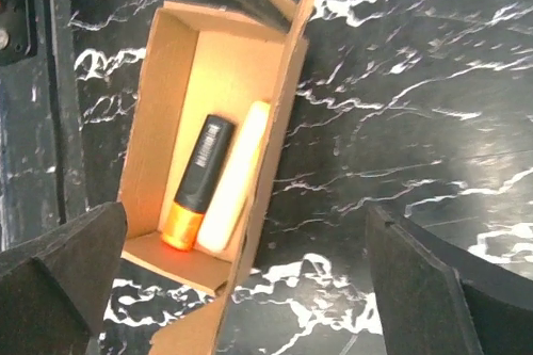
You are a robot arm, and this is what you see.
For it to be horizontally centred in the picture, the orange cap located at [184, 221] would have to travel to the right.
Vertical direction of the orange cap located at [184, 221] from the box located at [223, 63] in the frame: down
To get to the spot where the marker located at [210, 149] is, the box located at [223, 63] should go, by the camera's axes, 8 millimeters to the left, 67 millimeters down and 13 millimeters back.
